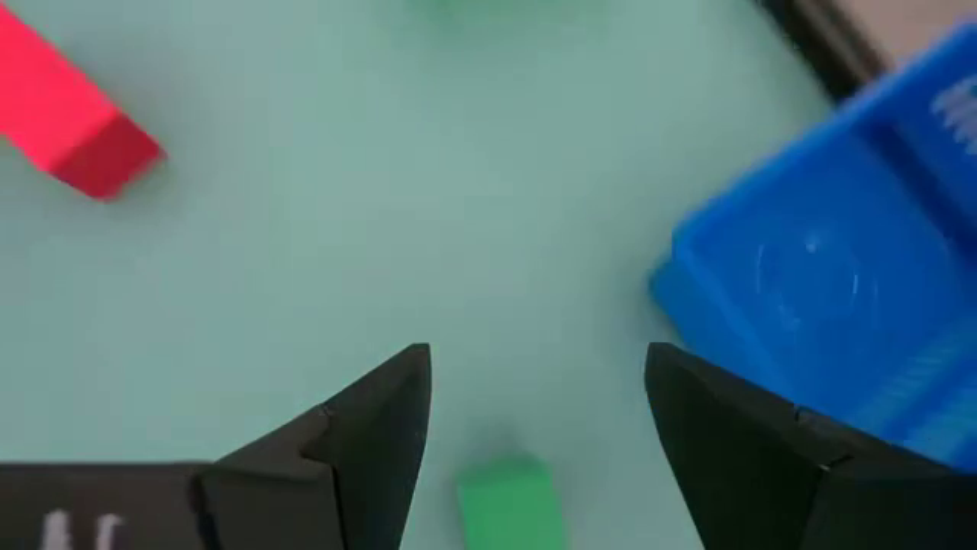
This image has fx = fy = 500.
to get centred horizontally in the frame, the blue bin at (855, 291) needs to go left.
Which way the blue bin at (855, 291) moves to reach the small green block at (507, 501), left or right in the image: left.
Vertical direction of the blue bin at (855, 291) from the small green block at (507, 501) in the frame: up
